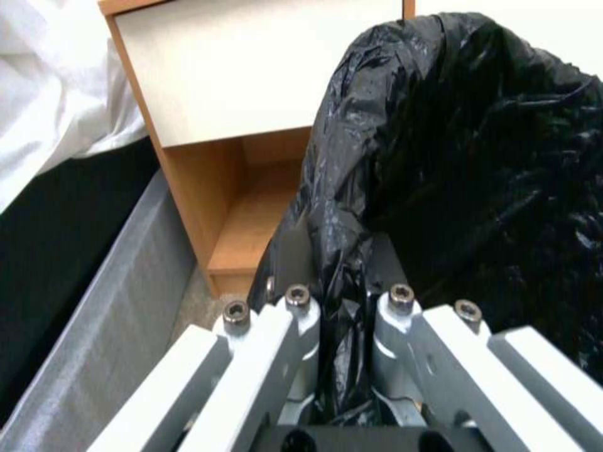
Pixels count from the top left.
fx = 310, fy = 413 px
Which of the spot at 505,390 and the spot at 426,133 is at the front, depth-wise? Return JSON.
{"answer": "spot at 505,390"}
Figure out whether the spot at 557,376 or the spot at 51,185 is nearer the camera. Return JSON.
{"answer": "spot at 557,376"}
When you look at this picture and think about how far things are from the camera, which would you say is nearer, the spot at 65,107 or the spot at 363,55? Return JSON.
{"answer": "spot at 363,55"}
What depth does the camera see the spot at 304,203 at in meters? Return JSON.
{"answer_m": 0.132}
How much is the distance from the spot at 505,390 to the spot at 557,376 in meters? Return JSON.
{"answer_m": 0.016}
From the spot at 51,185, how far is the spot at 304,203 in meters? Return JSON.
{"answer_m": 0.422}
